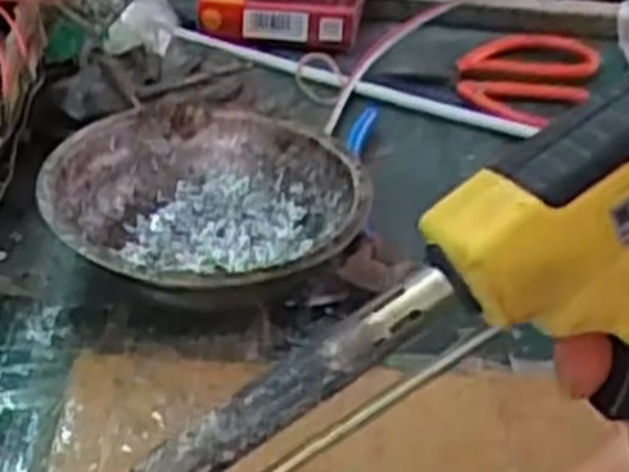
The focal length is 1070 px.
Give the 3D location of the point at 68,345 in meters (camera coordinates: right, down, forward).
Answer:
(-0.093, 0.041, 0.397)

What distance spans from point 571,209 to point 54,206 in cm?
22.6

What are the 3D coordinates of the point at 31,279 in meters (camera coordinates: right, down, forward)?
(-0.115, 0.018, 0.427)

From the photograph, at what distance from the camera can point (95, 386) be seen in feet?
1.241

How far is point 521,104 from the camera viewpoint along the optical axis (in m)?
0.563

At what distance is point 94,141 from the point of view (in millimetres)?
445

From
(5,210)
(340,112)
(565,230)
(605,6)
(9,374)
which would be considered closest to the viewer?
(565,230)

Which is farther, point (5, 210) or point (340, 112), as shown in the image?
point (340, 112)

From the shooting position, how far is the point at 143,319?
0.406 meters

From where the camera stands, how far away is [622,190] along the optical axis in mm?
239

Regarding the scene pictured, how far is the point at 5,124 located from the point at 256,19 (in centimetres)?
19.8

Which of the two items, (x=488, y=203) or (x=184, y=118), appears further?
(x=184, y=118)

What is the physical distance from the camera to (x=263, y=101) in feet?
1.859

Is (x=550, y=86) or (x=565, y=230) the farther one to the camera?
(x=550, y=86)

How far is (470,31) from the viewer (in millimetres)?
633

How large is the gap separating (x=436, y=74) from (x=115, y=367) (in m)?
0.275

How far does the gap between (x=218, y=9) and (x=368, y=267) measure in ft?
0.795

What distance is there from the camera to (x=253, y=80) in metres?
0.569

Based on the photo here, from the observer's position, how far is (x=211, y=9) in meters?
0.608

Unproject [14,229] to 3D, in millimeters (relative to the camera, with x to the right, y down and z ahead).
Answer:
(-130, -3, 453)

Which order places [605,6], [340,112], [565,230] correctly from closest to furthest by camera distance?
[565,230]
[340,112]
[605,6]

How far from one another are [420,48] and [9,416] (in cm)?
35.0

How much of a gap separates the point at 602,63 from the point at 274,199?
0.758 feet
